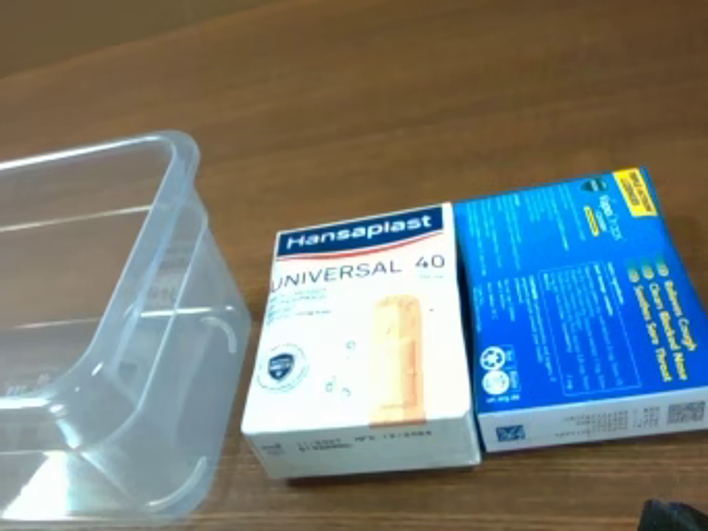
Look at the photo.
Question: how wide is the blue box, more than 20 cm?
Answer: no

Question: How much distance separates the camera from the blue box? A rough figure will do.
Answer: 22 cm

